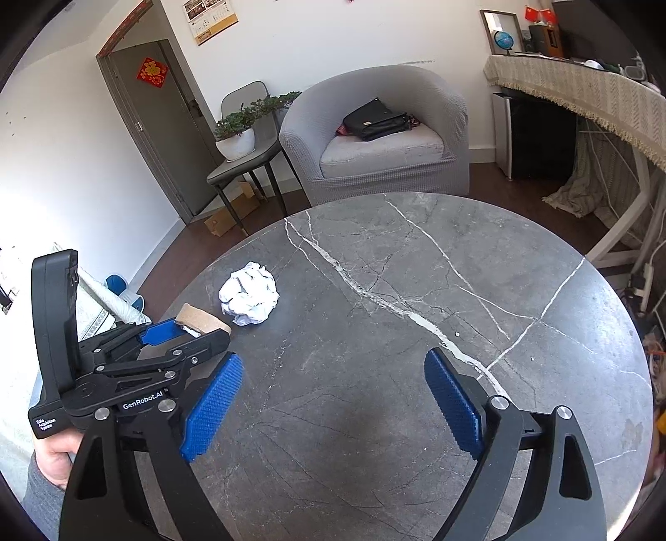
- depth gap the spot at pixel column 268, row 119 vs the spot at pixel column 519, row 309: 106 cm.
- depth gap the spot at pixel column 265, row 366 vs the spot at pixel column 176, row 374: 6 cm.
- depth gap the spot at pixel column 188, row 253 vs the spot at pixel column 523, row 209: 74 cm.
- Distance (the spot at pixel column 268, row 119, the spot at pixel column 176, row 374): 147 cm.
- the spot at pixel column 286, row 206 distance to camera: 157 cm.
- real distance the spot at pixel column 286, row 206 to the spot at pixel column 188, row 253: 81 cm.
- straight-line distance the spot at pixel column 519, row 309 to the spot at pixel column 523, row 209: 113 cm.
